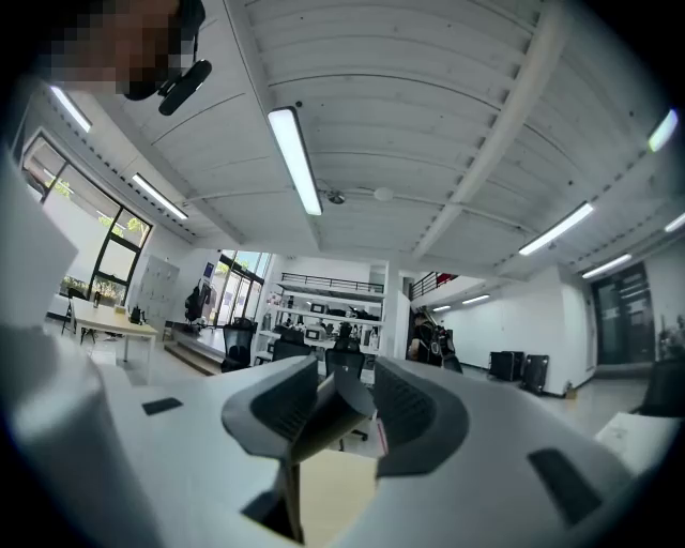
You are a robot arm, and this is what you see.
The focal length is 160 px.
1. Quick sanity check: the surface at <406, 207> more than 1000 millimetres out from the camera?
Yes
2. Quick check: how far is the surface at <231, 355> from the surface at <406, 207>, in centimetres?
Around 303.6 centimetres
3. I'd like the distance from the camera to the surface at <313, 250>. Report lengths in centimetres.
Around 317.2 centimetres
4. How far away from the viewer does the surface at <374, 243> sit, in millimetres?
Around 2964 millimetres
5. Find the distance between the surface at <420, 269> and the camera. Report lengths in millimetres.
Around 2930 millimetres
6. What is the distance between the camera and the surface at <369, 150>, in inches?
Around 50.8 inches
